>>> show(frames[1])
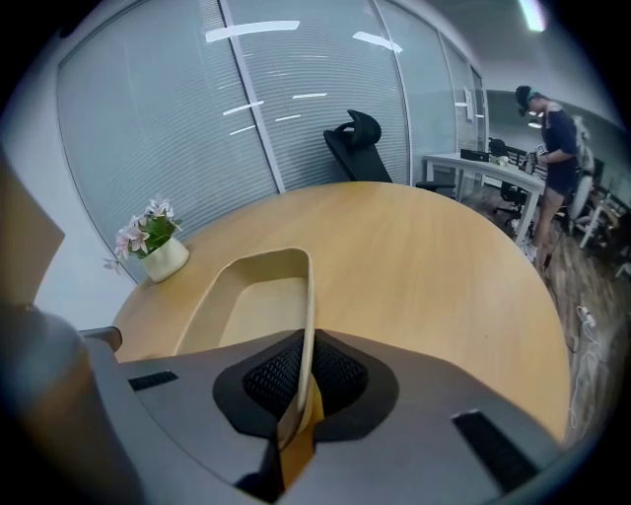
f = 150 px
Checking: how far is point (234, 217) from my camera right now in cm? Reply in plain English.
The scene depth at point (234, 217) is 57.6 centimeters.

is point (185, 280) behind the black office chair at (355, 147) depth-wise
No.

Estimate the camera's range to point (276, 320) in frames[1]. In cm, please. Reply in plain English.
The image puts point (276, 320) in frames[1] at a depth of 14.5 centimeters.

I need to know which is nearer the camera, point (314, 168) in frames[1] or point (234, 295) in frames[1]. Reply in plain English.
Point (314, 168) in frames[1] and point (234, 295) in frames[1] differ in depth, and the closer of them is point (234, 295) in frames[1].

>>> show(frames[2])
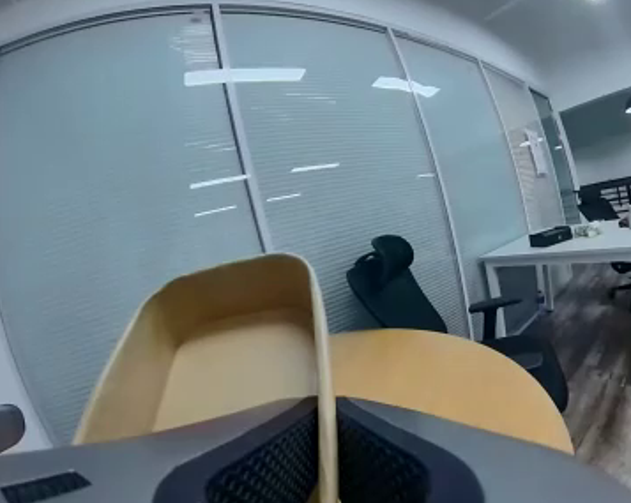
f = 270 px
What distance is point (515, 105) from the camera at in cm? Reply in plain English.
The image puts point (515, 105) at a depth of 207.4 centimeters.

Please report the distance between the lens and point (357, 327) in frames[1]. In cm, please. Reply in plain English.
Point (357, 327) in frames[1] lies at roughly 12.7 centimeters from the camera.

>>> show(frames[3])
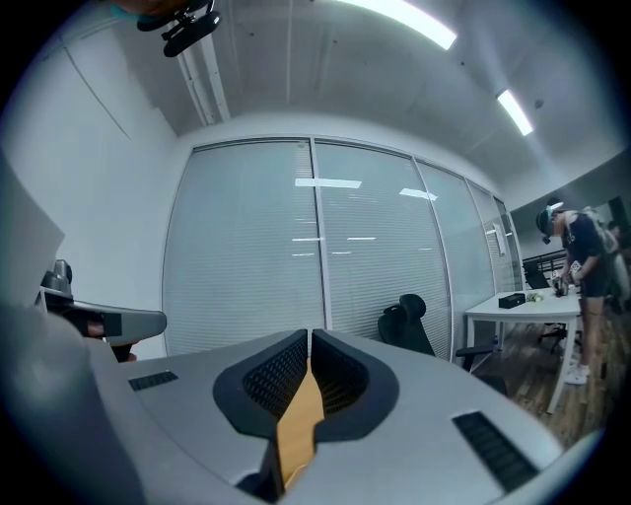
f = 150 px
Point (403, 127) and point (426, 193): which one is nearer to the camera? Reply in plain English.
Of point (403, 127) and point (426, 193), the one in front from the camera's view is point (426, 193).

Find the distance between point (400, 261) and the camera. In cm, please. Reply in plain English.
Relative to the camera, point (400, 261) sits at a depth of 98.2 centimeters.

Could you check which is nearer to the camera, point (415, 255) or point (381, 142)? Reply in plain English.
In the comparison between point (415, 255) and point (381, 142), the closer to the camera is point (415, 255).

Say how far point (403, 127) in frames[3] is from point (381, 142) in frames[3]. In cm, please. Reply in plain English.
The estimated distance from point (381, 142) in frames[3] to point (403, 127) in frames[3] is 65.3 centimeters.

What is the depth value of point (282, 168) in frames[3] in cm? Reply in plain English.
The image puts point (282, 168) in frames[3] at a depth of 100.7 centimeters.

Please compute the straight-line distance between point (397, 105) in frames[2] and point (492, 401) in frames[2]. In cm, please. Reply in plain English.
The distance of point (397, 105) in frames[2] from point (492, 401) in frames[2] is about 153.1 centimeters.

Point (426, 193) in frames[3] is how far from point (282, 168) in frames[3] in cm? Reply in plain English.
Point (426, 193) in frames[3] lies at a distance from point (282, 168) in frames[3] of about 133.2 centimeters.

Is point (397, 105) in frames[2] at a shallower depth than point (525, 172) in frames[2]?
Yes.

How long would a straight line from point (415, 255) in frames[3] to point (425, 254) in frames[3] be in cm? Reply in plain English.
The distance of point (415, 255) in frames[3] from point (425, 254) in frames[3] is about 11.4 centimeters.

